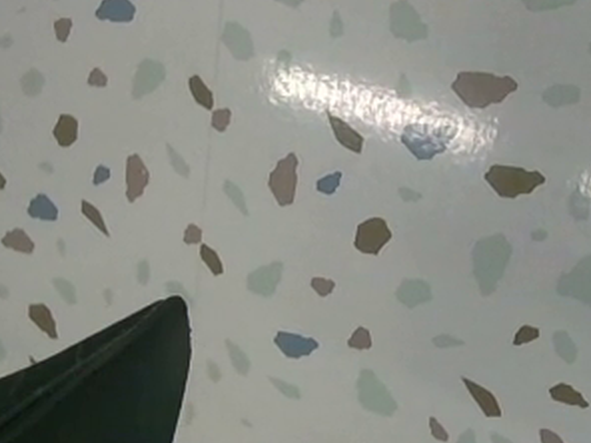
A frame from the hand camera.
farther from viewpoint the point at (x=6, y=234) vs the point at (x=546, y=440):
point at (x=6, y=234)
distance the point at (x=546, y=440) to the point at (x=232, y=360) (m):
0.133
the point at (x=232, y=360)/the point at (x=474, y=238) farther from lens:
point at (x=232, y=360)
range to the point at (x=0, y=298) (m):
0.402
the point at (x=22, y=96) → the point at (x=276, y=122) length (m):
0.128
